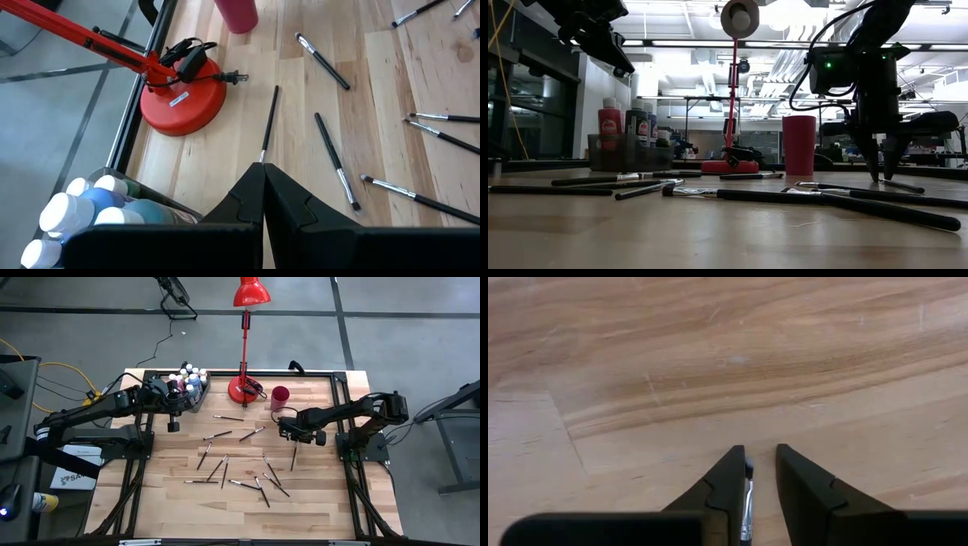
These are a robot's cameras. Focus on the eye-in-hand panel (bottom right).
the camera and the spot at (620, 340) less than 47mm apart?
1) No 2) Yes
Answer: 1)
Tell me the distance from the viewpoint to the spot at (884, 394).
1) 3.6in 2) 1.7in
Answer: 1)
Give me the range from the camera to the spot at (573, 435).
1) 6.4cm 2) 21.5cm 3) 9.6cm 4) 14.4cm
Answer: 3)
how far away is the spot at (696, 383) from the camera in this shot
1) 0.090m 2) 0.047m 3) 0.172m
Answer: 1)
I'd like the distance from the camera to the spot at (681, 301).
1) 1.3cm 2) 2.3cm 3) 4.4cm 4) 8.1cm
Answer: 4)
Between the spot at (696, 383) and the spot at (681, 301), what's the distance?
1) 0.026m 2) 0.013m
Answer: 1)
